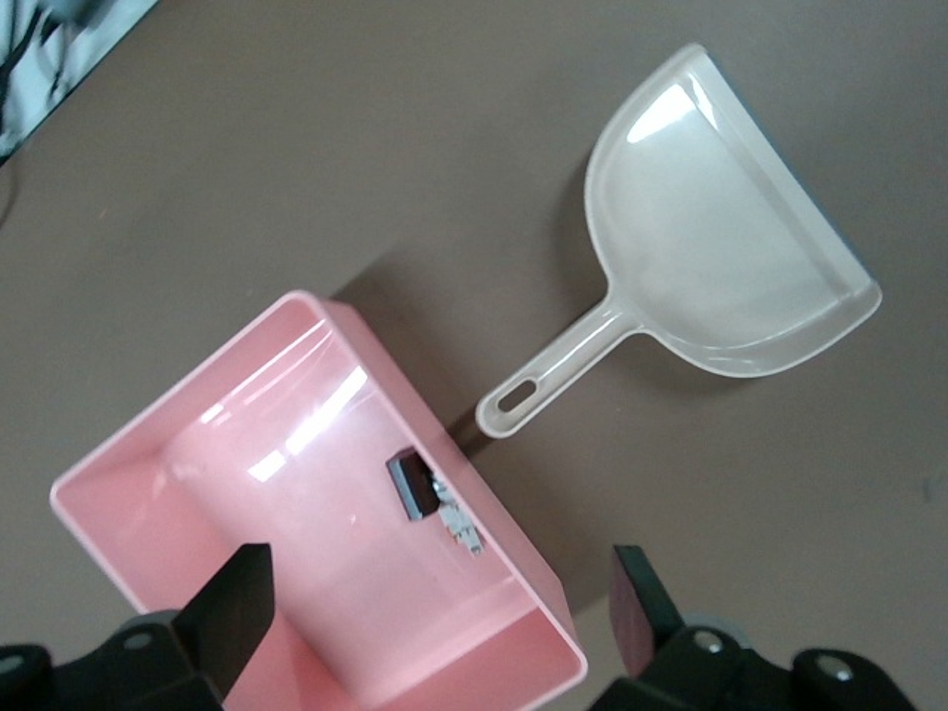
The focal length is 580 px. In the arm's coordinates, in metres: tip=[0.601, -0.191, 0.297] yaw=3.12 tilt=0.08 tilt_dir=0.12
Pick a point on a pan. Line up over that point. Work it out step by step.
Pan: pixel (726, 265)
Going straight down, the gripper lands at: (497, 402)
Gap right in the image ≈ 0.176 m
Gap up in the image ≈ 0.104 m
Image right, in the arm's axes = (cos(yaw), sin(yaw)) = (cos(3.12), sin(3.12)) = (-1.000, 0.022)
Image up, in the arm's axes = (-sin(yaw), cos(yaw)) = (-0.022, -1.000)
Move = gap right · image right + gap up · image up = 0.176 · (-1.000, 0.022) + 0.104 · (-0.022, -1.000) = (-0.178, -0.100) m
New position = tip + move = (0.601, -0.191) + (-0.178, -0.100) = (0.423, -0.291) m
Length of the move = √((-0.178)² + (-0.100)²) = 0.204 m
Already lined up (within 0.02 m)? 0.204 ≥ 0.02, so no
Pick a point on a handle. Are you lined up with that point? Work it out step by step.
Handle: pixel (581, 347)
Going straight down, the gripper lands at: (497, 402)
Gap right in the image ≈ 0.066 m
Gap up in the image ≈ 0.044 m
Image right, in the arm's axes = (cos(yaw), sin(yaw)) = (cos(3.12), sin(3.12)) = (-1.000, 0.022)
Image up, in the arm's axes = (-sin(yaw), cos(yaw)) = (-0.022, -1.000)
Move = gap right · image right + gap up · image up = 0.066 · (-1.000, 0.022) + 0.044 · (-0.022, -1.000) = (-0.067, -0.043) m
New position = tip + move = (0.601, -0.191) + (-0.067, -0.043) = (0.534, -0.234) m
Length of the move = √((-0.067)² + (-0.043)²) = 0.080 m
Lined up (within 0.02 m)? 0.080 ≥ 0.02, so no
